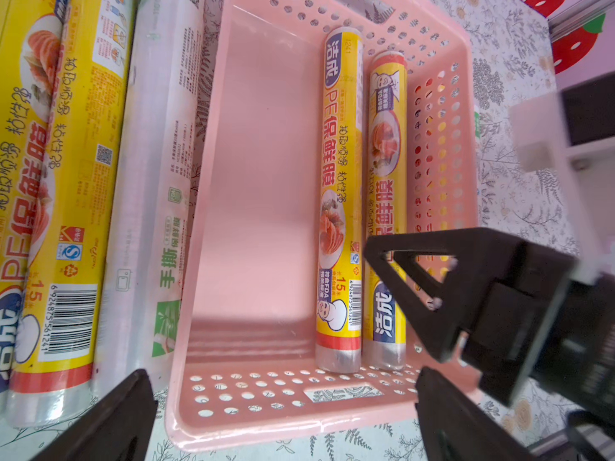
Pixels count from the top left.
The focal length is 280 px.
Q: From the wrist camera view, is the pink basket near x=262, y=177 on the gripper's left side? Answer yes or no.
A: yes
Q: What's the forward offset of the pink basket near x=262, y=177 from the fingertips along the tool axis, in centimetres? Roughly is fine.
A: 19 centimetres
